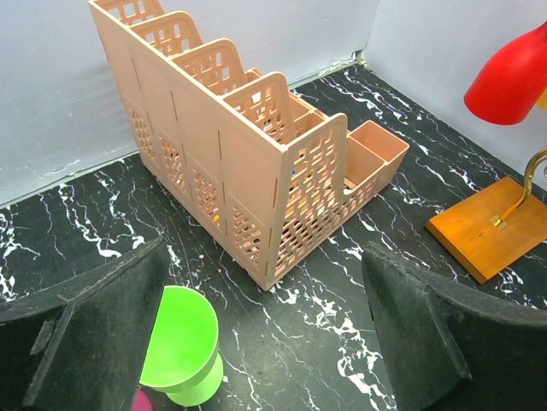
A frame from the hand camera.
- Looking at this image, would you say the green cup sits more than 300 millimeters from the gripper's fingertips in a direct line? (yes/no)
- No.
- Moving forward 300 millimeters, would the gripper's fingertips go farther than the peach lattice basket at (270, 173)? (yes/no)
- Yes.
- In the image, should the green cup move up or down to reach the peach lattice basket at (270, 173)?
- Up.
